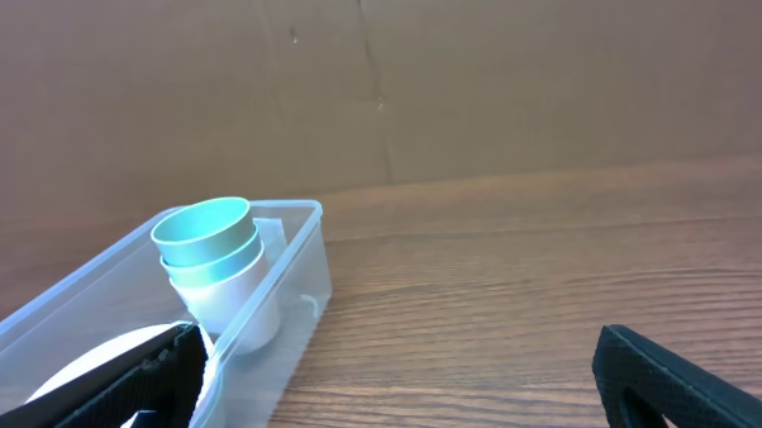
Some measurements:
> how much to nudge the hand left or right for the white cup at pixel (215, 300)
Left 13.9 centimeters
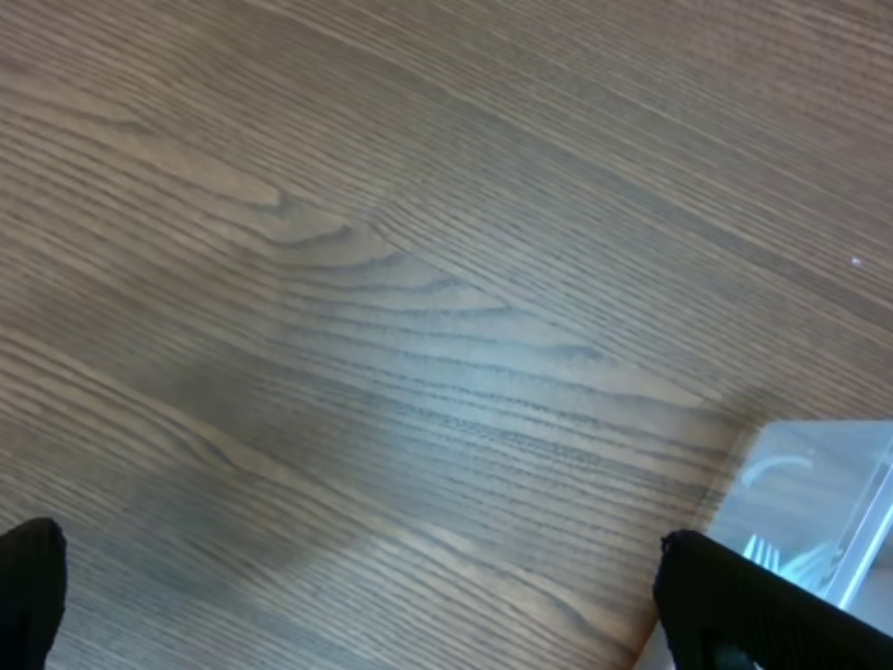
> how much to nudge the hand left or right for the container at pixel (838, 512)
Right 18.9 centimeters
